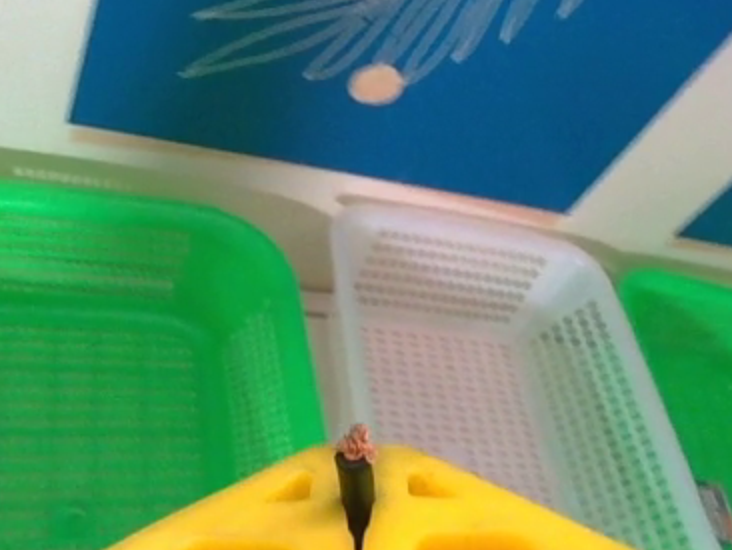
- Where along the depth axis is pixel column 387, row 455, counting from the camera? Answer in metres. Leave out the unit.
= 0.092
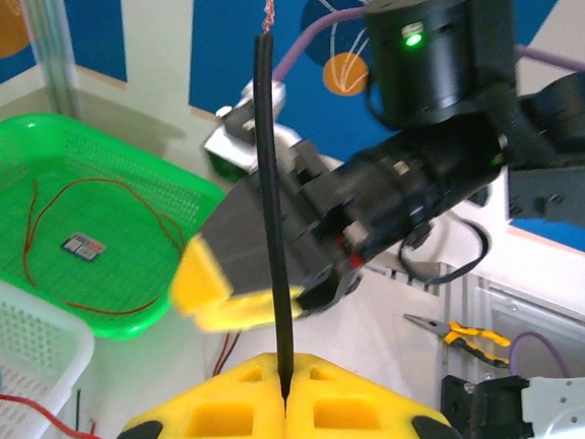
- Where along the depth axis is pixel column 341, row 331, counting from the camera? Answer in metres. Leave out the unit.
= 0.572
